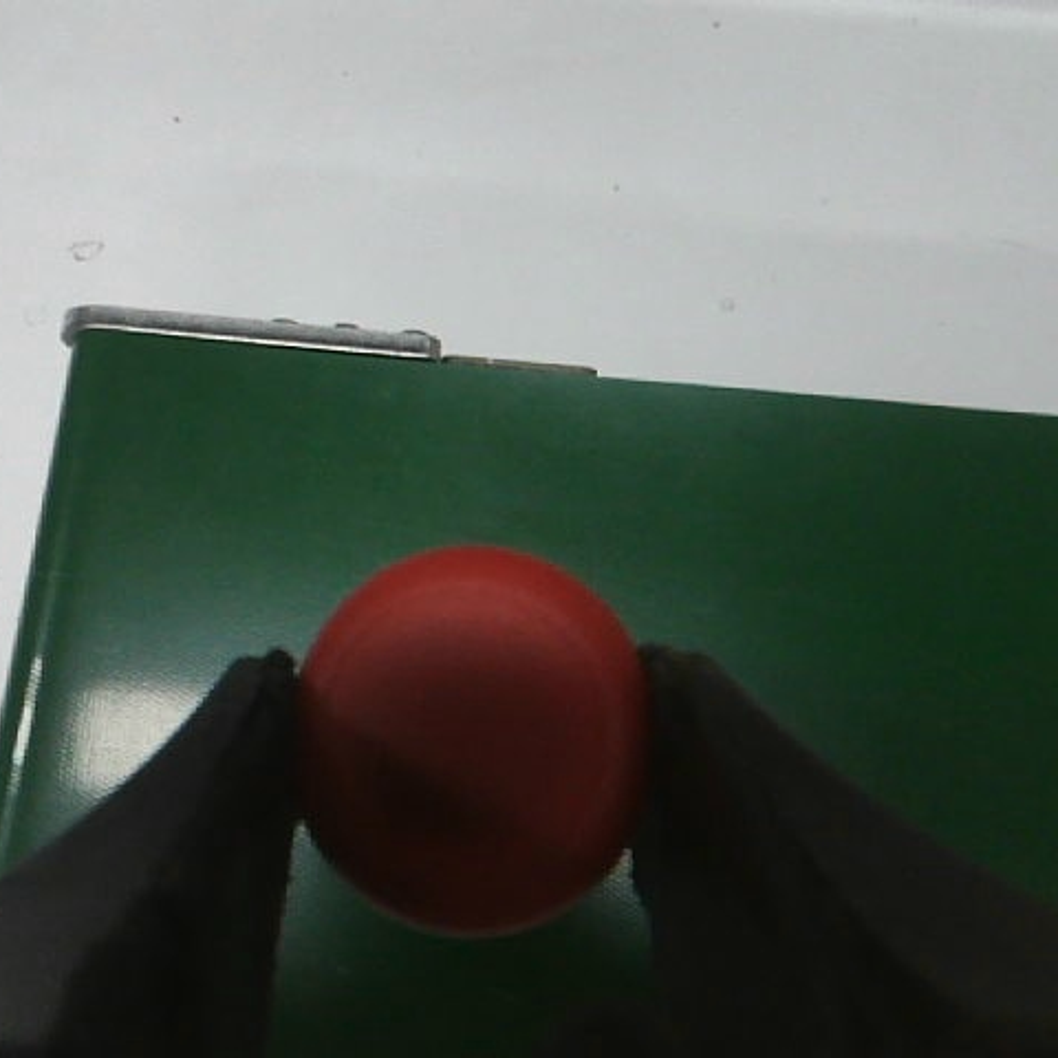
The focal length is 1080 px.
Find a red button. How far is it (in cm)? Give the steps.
Pixel: (472, 715)
Edge pixels: (473, 547), (473, 933)
Size in the image = 933 − 547 = 386 px
Physical size ≈ 3.8 cm
Distance from the camera = focal length × physical size / size in the image = 1080 × 3.8 / 386 = 10.6 cm
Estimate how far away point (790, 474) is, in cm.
22.4
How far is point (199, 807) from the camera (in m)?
0.081
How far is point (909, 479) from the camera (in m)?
0.224
